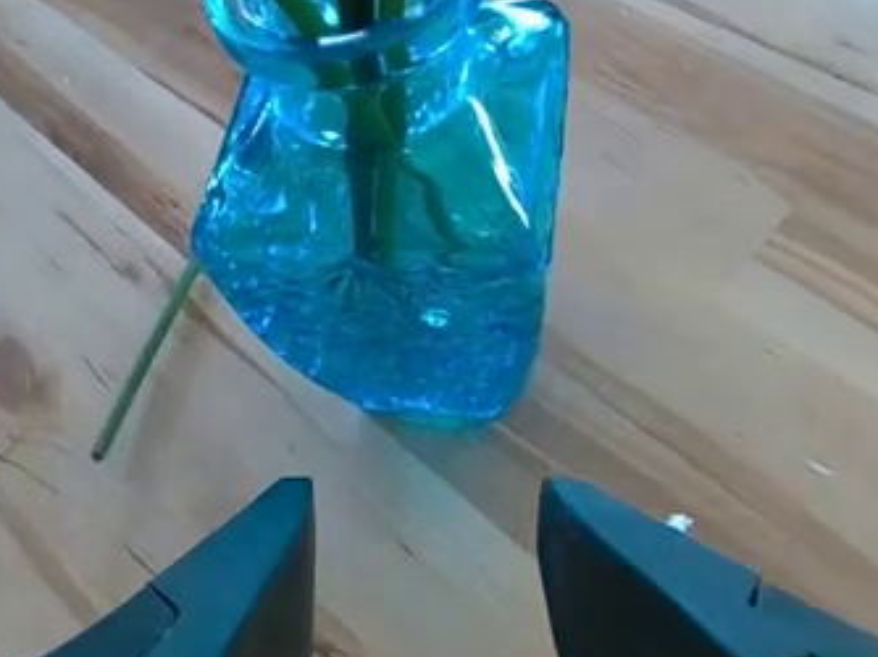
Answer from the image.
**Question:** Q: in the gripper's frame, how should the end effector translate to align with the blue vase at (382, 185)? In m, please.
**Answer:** left by 0.006 and up by 0.032

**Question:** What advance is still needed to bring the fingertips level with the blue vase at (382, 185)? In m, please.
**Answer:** 0.060

